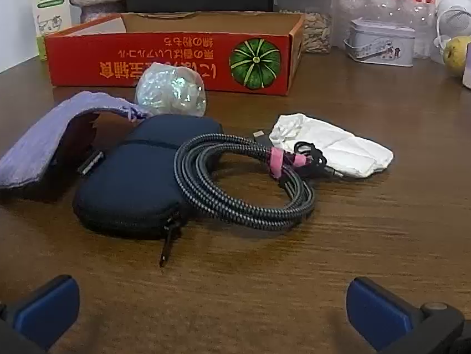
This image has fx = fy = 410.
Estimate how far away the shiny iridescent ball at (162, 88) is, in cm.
36.2
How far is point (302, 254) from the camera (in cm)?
22.2
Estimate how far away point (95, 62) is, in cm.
49.5
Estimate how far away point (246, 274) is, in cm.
21.0
